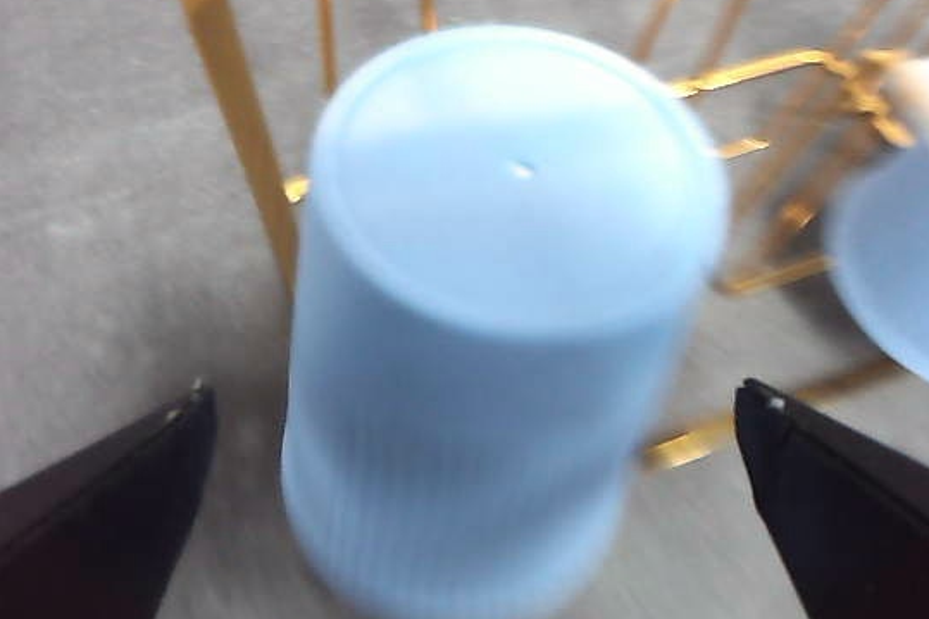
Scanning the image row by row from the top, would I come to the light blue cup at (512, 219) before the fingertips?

yes

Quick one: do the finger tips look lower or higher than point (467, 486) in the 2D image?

higher

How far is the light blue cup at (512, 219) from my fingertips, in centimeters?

4.3

